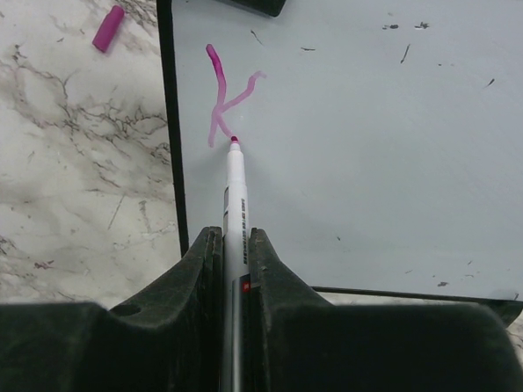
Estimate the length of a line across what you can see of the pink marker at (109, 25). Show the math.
Actual span ≈ 4.3 cm
Endpoints: (97, 50), (119, 6)
Apparent span = √((119 − 97)² + (50 − 6)²) = 49 px
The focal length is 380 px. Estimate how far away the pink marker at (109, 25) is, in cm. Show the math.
Depth = focal length × actual span ÷ apparent span = 380 × 4.3 ÷ 49 = 33.3 cm
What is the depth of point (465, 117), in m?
0.179
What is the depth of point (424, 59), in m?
0.161
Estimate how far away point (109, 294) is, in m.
0.289
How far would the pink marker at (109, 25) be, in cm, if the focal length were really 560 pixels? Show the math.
Depth = focal length × actual span ÷ apparent span = 560 × 4.3 ÷ 49 = 49.1 cm
